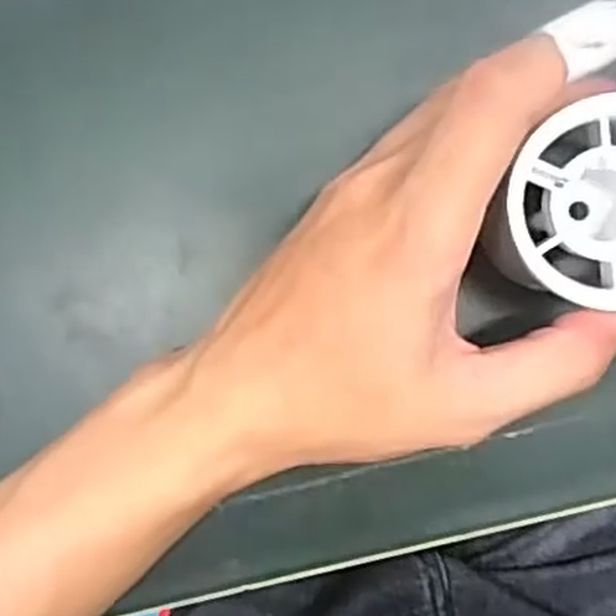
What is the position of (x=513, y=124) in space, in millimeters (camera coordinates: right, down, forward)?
(46, -43, 198)

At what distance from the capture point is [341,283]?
21.4 centimetres

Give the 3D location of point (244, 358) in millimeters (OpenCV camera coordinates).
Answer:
(-19, 14, 231)

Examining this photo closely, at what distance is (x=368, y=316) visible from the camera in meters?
0.21

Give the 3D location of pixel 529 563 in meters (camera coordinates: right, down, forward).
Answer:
(0.105, 0.125, 0.433)

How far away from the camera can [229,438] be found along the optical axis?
0.756ft

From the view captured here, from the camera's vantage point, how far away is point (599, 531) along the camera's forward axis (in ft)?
1.42

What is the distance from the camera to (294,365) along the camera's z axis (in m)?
0.22

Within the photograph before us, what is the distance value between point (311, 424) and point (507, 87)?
0.333 feet

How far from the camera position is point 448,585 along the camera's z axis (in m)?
0.43

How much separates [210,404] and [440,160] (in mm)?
93

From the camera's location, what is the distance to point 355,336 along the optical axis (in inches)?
8.40

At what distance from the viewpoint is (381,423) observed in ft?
0.75

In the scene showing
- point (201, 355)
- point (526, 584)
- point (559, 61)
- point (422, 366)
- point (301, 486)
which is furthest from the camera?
point (526, 584)

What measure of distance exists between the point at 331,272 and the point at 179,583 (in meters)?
0.13

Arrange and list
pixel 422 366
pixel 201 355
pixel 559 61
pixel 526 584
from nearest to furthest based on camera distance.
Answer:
pixel 559 61, pixel 422 366, pixel 201 355, pixel 526 584

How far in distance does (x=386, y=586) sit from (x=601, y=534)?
0.11 metres

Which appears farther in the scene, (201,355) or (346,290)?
(201,355)

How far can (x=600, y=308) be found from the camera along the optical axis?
23.4 centimetres

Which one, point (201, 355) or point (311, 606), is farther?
point (311, 606)

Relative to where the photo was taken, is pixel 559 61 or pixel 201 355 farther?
pixel 201 355

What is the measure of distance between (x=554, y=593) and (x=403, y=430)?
0.787ft

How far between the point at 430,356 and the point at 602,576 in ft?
0.85
